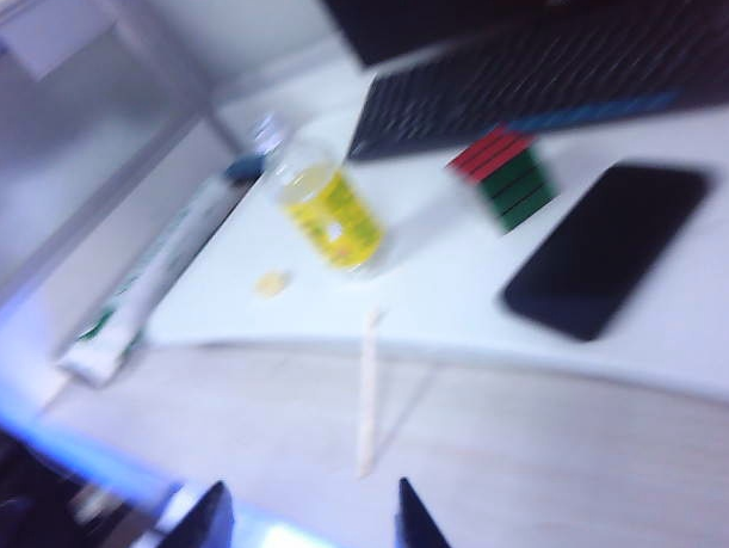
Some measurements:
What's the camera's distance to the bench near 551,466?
0.366 meters

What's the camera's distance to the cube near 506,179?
0.435 meters

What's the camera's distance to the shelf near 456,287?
0.448 meters

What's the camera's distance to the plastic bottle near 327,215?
0.473 meters

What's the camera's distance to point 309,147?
0.465 meters

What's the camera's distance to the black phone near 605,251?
0.374 meters

